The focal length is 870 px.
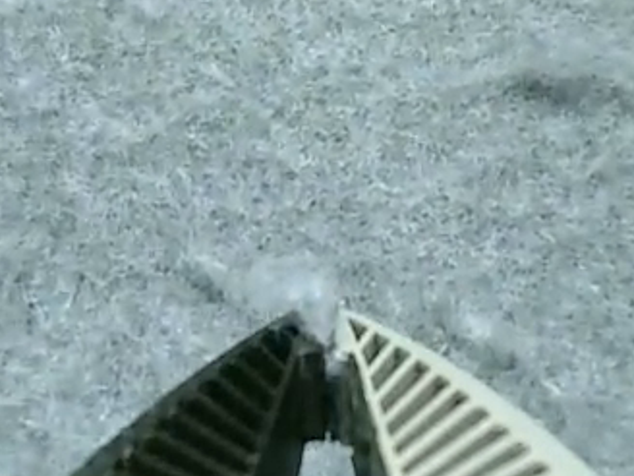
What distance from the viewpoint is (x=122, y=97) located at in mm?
173

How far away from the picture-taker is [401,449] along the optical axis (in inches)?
3.93

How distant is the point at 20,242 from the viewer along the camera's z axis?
17.5 cm

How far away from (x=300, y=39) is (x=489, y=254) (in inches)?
2.16

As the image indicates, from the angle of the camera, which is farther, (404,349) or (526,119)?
(526,119)

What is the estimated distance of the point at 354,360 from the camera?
0.391 ft

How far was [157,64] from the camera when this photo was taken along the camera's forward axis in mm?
172

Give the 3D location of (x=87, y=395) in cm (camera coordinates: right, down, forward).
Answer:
(-4.2, 2.9, 16.8)

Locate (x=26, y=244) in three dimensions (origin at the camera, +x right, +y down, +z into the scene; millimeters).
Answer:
(-56, 1, 174)

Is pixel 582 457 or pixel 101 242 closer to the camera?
pixel 582 457

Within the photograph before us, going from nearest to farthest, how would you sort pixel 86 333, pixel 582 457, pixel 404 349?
1. pixel 404 349
2. pixel 582 457
3. pixel 86 333

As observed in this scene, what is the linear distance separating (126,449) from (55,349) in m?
0.08

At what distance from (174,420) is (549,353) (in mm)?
72

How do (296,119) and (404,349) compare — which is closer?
(404,349)

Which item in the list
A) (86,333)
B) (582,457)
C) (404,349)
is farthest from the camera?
(86,333)

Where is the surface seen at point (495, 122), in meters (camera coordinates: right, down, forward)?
(0.032, -0.021, 0.156)

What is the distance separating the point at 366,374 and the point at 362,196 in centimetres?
5.2

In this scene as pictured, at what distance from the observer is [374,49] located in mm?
163

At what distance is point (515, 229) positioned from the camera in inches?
6.02

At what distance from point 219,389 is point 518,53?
0.09m

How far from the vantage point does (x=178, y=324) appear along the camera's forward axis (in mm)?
165

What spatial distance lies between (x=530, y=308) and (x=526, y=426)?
0.05m

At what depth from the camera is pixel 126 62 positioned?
0.571 ft
